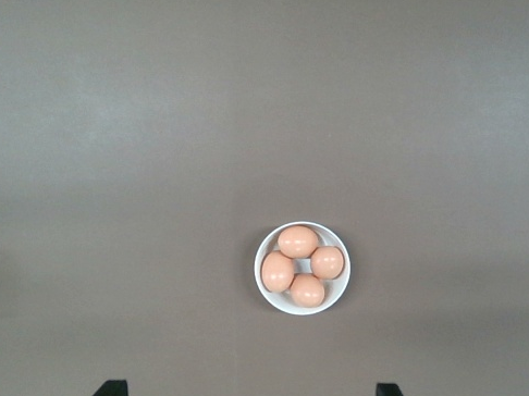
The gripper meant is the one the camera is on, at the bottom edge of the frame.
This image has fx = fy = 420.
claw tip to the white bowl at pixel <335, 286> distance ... 38.2 cm
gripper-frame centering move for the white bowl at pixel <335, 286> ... 8.1 cm to the right, then 4.4 cm down
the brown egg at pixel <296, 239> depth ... 51.7 cm
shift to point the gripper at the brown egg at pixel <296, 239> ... 3.0 cm to the right, then 1.7 cm up
